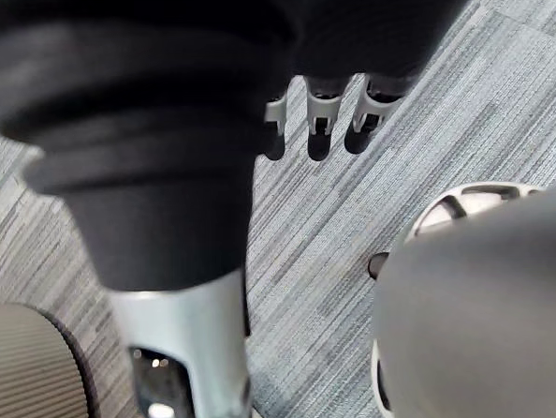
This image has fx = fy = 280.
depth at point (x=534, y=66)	54.5 centimeters
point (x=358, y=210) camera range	58.5 centimeters
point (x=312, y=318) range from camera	55.8 centimeters
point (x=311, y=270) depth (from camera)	58.2 centimeters
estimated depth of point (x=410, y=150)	58.2 centimeters
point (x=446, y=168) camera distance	55.5 centimeters
